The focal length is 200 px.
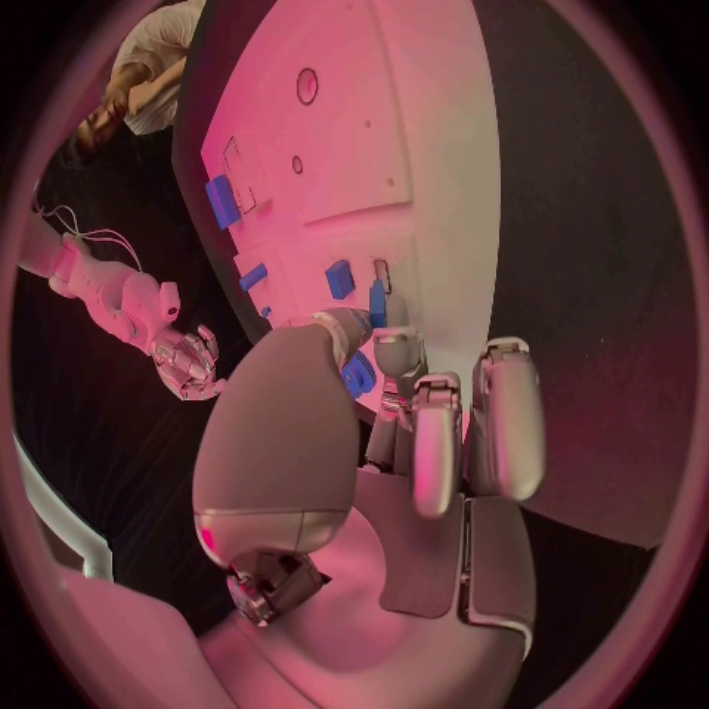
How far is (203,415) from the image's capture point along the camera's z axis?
912 mm

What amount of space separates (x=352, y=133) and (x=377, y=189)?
0.118ft

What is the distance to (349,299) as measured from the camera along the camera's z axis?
0.197m

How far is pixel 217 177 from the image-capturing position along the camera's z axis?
0.647ft

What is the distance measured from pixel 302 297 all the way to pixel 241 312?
1.308 feet

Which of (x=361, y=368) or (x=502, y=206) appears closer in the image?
(x=502, y=206)

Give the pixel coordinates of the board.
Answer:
(429, 133)

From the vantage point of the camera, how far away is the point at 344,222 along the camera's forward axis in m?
0.155

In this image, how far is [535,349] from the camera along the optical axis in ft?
0.385

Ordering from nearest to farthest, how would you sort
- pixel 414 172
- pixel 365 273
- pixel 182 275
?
pixel 414 172, pixel 365 273, pixel 182 275

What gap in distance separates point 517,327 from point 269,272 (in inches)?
11.54

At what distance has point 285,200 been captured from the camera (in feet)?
0.588

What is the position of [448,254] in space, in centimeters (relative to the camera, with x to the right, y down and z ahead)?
(6.1, -5.4, 12.2)

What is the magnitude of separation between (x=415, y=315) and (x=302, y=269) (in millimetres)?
139

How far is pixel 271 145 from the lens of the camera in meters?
0.146

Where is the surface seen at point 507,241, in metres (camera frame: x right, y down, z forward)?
(0.091, -0.056, 0.096)

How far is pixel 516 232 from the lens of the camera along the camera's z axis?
9.0 cm

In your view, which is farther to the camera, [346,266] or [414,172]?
[346,266]
